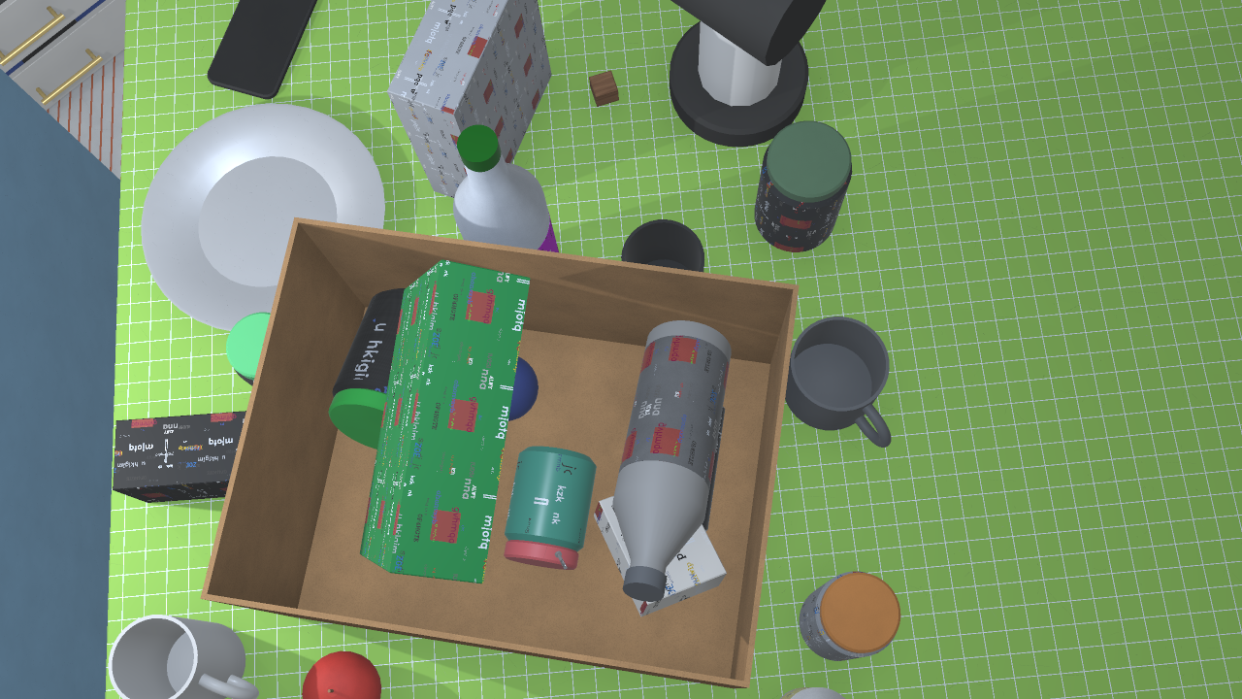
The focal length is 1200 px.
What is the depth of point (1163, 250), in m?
1.14
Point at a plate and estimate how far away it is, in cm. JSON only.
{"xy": [250, 205], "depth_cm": 118.9}
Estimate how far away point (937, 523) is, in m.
1.08
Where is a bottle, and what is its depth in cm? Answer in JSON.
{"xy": [670, 449], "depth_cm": 88.4}
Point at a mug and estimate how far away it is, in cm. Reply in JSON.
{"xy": [169, 659], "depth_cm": 107.0}
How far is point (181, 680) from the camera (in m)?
1.06
